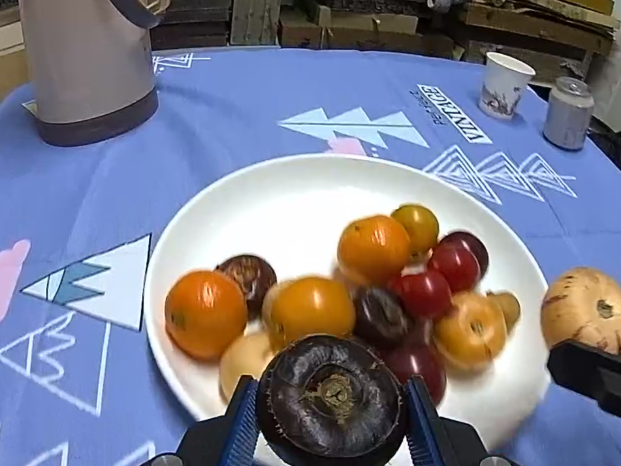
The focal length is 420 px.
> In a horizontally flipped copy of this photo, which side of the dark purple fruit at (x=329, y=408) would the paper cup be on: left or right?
Left.
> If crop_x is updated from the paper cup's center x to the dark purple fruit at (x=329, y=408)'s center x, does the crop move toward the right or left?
Left.
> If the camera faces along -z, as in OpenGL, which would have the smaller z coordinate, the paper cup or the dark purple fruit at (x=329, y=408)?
The paper cup.
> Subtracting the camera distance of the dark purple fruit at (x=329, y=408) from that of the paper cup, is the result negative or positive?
Positive.
